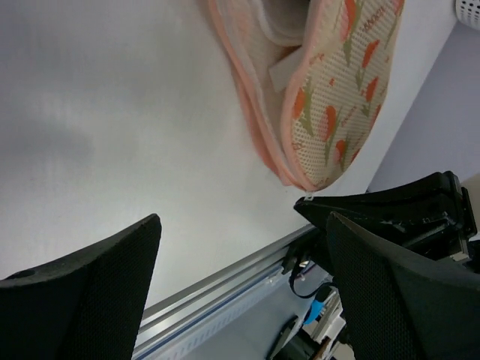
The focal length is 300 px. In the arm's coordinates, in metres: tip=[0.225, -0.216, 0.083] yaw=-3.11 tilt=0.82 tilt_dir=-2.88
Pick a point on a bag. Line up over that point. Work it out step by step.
Bag: at (310, 60)
Where the gripper would land: (155, 157)
Gap right in the picture ≈ 0.087 m
Gap up in the picture ≈ 0.051 m
Picture right, in the arm's axes = (cos(yaw), sin(yaw)) = (cos(-3.11), sin(-3.11)) = (-1.000, -0.032)
Picture up, in the arm's axes = (-sin(yaw), cos(yaw)) = (0.032, -1.000)
Move = gap right × picture right + gap up × picture up = 0.087 × (-1.000, -0.032) + 0.051 × (0.032, -1.000) = (-0.085, -0.054) m
New position = tip + move = (0.225, -0.216) + (-0.085, -0.054) = (0.140, -0.270) m
Distance to move = √((-0.085)² + (-0.054)²) = 0.101 m
Lined up already (within 0.02 m)? 0.101 ≥ 0.02, so no
